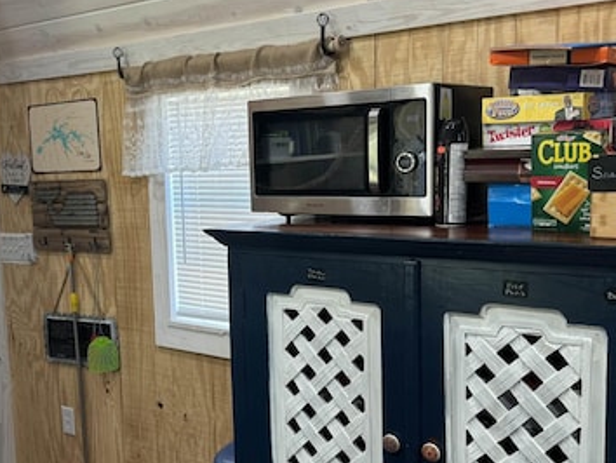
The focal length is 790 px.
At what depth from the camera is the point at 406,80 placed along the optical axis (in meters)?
2.45

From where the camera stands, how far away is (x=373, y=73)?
251cm

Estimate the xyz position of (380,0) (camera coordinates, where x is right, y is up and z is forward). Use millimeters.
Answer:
(212, 691, 2409)

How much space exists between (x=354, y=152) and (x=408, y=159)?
0.50 feet

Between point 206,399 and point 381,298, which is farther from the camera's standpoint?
point 206,399

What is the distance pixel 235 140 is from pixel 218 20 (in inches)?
16.6

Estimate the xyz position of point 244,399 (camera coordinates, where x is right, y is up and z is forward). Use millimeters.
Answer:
(-169, -444, 2072)

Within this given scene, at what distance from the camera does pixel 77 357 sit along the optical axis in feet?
11.3

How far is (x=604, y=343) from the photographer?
1.58 meters

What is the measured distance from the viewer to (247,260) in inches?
79.4

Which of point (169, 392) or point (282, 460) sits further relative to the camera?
point (169, 392)

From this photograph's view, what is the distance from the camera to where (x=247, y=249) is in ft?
6.59

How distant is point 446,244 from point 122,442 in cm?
221

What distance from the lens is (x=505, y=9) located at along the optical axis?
87.0 inches

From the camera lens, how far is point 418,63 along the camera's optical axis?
95.1 inches

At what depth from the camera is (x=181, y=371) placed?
10.2 ft

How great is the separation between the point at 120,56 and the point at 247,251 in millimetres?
1396

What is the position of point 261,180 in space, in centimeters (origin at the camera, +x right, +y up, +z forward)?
(-13, 14, 222)

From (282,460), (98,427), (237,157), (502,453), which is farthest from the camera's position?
(98,427)

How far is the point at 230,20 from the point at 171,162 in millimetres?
585

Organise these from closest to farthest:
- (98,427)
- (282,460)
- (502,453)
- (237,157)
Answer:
(502,453) < (282,460) < (237,157) < (98,427)

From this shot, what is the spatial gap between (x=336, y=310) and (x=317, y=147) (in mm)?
471

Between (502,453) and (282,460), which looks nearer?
(502,453)
